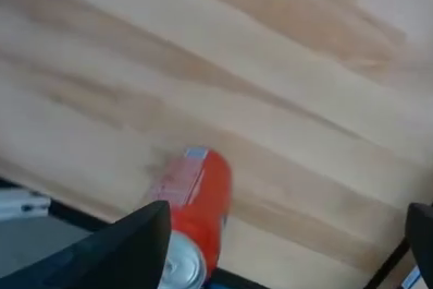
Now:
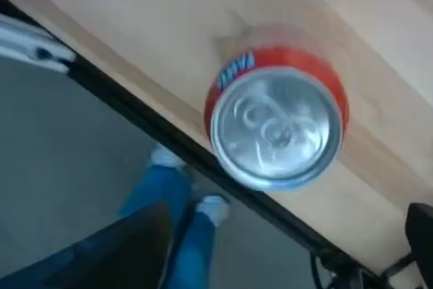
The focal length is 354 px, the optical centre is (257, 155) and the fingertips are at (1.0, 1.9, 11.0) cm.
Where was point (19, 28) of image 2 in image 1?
[6, 196]
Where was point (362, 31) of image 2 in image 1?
[242, 131]
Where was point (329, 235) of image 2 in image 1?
out of view
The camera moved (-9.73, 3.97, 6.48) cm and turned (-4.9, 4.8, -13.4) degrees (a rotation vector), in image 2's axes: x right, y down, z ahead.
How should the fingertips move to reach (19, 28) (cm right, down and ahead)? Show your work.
Same point in image 1: (6, 196)
Lens distortion: small
With the camera's turn undone = (6, 196) rotated by (4.9, -4.8, 13.4) degrees = (-41, 101)
Disparity in y = 101 − 28 = 73 px
Pixels from centre = 101 − 155 = -54 px
Depth = (focal length × move down − pixels from centre × move ahead) ÷ disparity = (354 × 3.97 − (-54) × 6.48) ÷ 73 = (1405.38 − (-349.92)) ÷ 73 = 1755.3 ÷ 73 = 24.0 cm
Right of the camera ≈ -16.4 cm
Down from the camera ≈ -8.7 cm
From the fingertips = (right, down, depth) − fingertips = (-16.4, -8.7, 24.0) − (1.0, 1.9, 11.0) = (-17.4, -10.6, 13.0) cm
Between the fingers? no
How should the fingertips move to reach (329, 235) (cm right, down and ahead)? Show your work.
Same point in image 1: out of view, so can't triangulate
Estimated depth ≈ 32.6 cm
Right of the camera = (x − centre x) × depth ÷ focal length = (329 − 257) × 32.6 ÷ 354 = 6.6 cm
Down from the camera = (y − centre y) × depth ÷ focal length = (235 − 155) × 32.6 ÷ 354 = 7.4 cm
From the fingertips = (right, down, depth) − fingertips = (6.6, 7.4, 32.6) − (1.0, 1.9, 11.0) = (5.6, 5.5, 21.6) cm
Between the fingers? no
